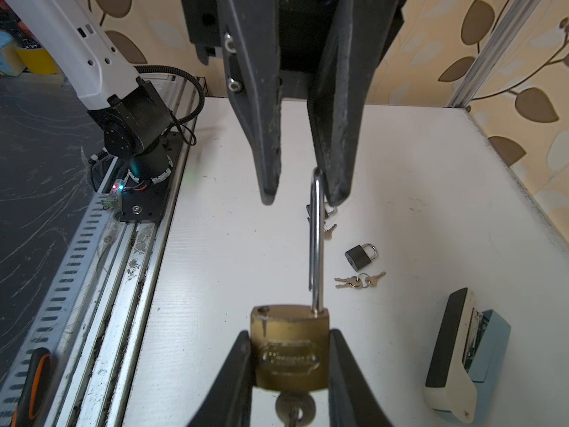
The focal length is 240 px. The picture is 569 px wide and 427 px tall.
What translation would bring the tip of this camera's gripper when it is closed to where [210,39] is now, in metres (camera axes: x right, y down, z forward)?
(-0.039, -0.130, 0.024)

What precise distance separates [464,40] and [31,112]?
99.7cm

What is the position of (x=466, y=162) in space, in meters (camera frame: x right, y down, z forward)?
(0.413, -0.110, 0.529)

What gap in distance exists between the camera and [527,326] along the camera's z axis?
34.5 centimetres

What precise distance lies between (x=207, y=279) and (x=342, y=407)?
0.317 metres

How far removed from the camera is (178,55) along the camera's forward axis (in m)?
0.579

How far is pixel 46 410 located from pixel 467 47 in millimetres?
988

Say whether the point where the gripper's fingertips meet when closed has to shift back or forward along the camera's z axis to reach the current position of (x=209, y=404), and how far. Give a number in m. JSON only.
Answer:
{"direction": "back", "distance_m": 0.032}

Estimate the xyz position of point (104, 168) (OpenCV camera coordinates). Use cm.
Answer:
(-31.5, -7.4, 42.5)

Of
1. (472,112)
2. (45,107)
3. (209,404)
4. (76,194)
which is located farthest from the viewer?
(472,112)

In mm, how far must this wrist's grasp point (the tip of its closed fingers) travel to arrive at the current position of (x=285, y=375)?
11

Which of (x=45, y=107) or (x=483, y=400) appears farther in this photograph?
(x=45, y=107)

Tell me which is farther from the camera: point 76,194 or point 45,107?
point 45,107

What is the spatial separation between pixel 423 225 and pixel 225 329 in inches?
14.46

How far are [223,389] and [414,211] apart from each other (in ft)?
1.512

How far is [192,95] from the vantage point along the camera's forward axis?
0.577m

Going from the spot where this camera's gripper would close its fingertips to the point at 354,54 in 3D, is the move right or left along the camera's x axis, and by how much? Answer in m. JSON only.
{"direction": "right", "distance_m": 0.024}

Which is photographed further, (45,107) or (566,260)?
(45,107)

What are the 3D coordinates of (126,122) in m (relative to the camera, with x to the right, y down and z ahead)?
(-0.208, -0.113, 0.318)

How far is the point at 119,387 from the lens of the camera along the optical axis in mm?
280

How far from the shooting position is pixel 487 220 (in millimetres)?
444

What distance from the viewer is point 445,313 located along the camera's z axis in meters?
0.346

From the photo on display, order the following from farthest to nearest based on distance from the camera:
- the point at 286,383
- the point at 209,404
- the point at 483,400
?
the point at 483,400 > the point at 286,383 > the point at 209,404

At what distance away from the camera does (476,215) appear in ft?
1.474

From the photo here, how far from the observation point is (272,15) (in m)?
0.080

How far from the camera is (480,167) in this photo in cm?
52.3

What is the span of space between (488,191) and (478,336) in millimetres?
314
